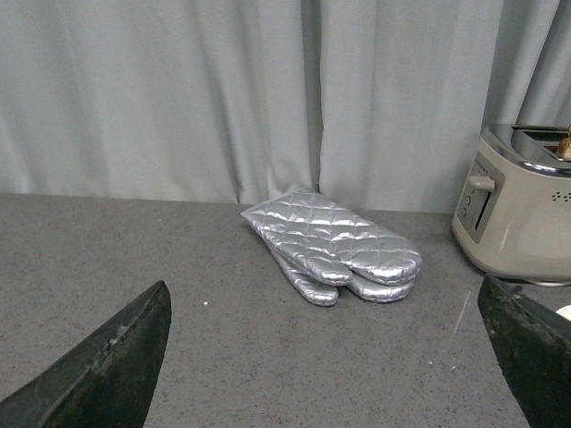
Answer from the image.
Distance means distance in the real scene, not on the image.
Give an estimate of the distance between the point at column 75, row 421 and the point at column 362, row 97.
Answer: 57.8 centimeters
what depth is the point at column 118, row 333 at
Answer: 7.5 centimeters
Could you work out the distance between the point at column 397, row 27 and the point at column 505, row 229?
Answer: 32.3 centimeters
For the log: distance between the point at column 153, row 409 and the point at column 179, row 204?
Answer: 40.5 centimeters
What's the camera's distance to the point at column 75, row 421?
Answer: 6.0 centimeters
How much distance separates the camera from the point at column 505, row 229?
Answer: 49.0 centimeters
